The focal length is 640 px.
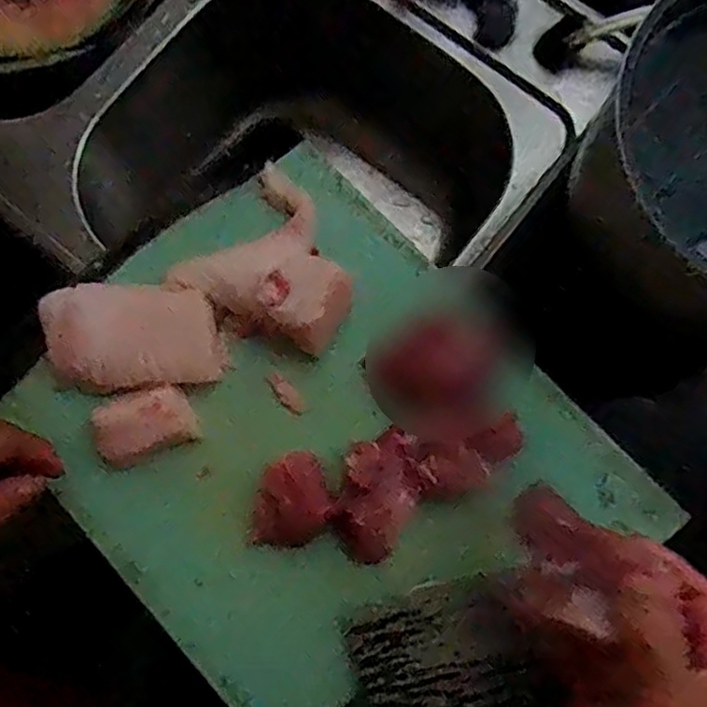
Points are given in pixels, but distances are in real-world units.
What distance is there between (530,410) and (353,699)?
0.709ft

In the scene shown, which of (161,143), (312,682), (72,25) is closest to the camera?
(312,682)

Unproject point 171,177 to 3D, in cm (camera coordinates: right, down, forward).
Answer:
(-17.3, -16.6, 59.9)

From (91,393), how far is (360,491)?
0.193 meters

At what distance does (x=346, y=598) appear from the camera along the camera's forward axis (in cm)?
40.3

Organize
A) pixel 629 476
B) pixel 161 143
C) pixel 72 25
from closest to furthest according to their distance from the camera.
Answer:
pixel 629 476
pixel 161 143
pixel 72 25

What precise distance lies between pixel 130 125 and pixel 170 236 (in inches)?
6.49

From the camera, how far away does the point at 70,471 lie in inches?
16.24

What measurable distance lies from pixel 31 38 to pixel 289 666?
613mm

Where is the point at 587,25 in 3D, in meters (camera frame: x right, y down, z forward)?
(0.176, -0.248, 0.501)

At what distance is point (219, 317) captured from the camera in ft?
1.428

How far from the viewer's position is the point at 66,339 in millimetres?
423

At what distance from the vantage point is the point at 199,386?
42.6cm

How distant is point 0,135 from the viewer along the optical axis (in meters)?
0.529

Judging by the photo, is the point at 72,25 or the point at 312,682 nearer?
the point at 312,682

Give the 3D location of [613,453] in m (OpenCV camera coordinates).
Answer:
(0.173, 0.067, 0.435)

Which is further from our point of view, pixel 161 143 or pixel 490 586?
pixel 161 143

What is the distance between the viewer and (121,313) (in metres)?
0.427

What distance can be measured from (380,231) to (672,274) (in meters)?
0.222

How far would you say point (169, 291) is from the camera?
0.430m

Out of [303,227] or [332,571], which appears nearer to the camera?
[332,571]

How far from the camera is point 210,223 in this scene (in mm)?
446

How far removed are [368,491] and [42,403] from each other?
0.227 meters
